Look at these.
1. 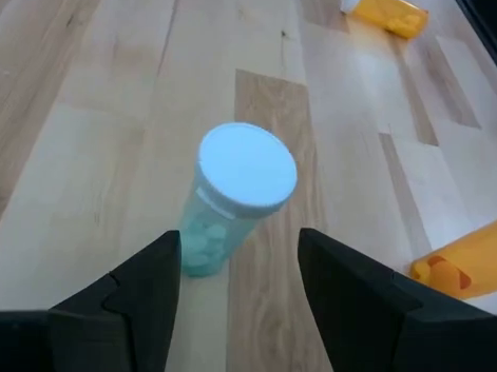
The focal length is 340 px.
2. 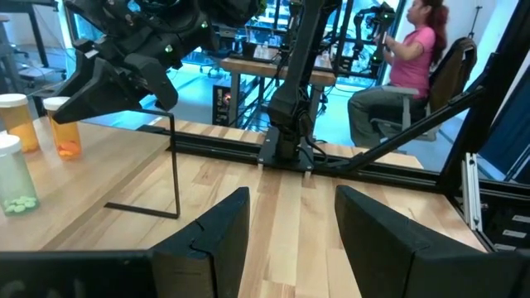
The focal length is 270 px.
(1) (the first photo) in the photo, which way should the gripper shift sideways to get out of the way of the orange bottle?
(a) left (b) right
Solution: (a)
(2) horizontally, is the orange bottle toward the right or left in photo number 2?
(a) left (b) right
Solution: (a)
